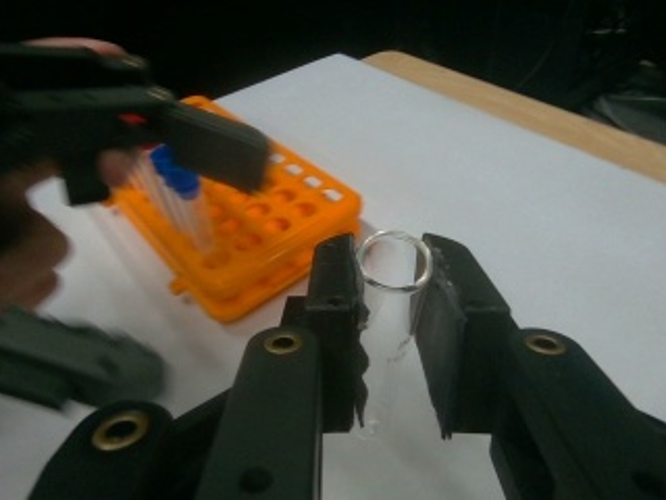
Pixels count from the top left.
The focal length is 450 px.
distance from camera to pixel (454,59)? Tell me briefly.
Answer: Close to 1540 mm.
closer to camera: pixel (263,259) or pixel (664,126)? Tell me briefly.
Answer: Closer: pixel (263,259)
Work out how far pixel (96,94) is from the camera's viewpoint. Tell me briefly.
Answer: It's roughly 162 mm from the lens.
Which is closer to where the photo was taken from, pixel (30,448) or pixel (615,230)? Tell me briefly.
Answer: Pixel (30,448), it seems.
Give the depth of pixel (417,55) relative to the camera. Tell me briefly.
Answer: I'd say 1599 mm.
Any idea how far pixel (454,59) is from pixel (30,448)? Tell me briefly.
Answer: About 1610 mm.
